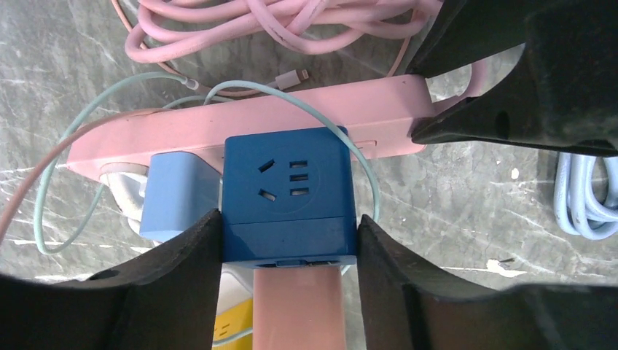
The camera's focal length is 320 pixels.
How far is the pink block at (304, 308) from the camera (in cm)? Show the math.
True span ~ 3.9 cm
Edge pixels: (253, 308), (342, 308)
Span in pixels = 342 - 253 = 89 px
Distance from the camera = focal length * true span / span in pixels = 320 * 3.9 / 89 = 14.0 cm
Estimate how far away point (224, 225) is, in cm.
12.8
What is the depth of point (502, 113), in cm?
9.0
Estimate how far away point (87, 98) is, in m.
0.221
